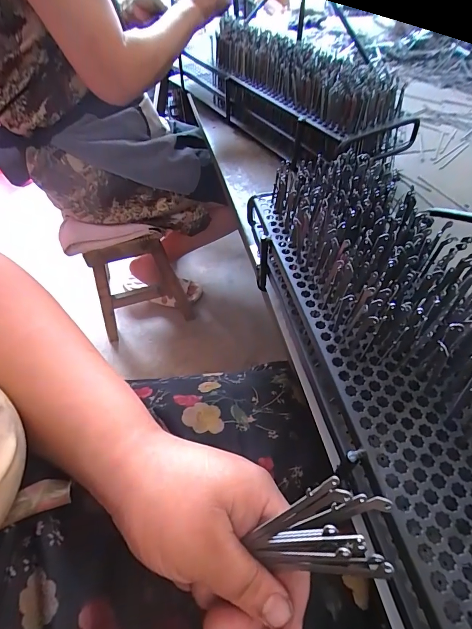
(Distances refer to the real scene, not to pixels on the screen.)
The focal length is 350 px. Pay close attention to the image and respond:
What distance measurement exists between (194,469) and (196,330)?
86.4cm

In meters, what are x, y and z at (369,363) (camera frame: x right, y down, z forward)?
(0.098, 0.036, 0.255)

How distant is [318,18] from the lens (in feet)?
3.789

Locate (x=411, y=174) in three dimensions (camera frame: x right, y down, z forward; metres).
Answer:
(0.281, -0.224, 0.555)

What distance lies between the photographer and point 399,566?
206mm

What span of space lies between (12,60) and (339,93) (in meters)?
0.496

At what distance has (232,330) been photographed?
1.025 metres

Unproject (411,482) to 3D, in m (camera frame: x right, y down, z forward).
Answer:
(0.103, 0.099, 0.204)

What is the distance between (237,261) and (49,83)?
2.254 ft

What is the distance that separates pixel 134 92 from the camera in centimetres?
71.2

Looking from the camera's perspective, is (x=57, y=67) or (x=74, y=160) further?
(x=74, y=160)

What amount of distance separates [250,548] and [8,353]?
183 millimetres

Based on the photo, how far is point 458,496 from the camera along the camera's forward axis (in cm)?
19.9

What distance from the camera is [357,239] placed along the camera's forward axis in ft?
0.928

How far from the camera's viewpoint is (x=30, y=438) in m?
0.219

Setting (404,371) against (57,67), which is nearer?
(404,371)

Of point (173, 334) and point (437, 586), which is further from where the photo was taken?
point (173, 334)

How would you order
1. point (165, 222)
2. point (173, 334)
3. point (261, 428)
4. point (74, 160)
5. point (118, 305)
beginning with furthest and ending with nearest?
point (173, 334) → point (118, 305) → point (165, 222) → point (74, 160) → point (261, 428)

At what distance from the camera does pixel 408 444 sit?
8.60 inches

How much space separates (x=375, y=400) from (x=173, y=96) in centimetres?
141.4

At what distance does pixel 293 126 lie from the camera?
545 mm

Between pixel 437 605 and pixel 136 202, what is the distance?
76.0 centimetres

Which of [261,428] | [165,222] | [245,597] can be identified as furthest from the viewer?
[165,222]
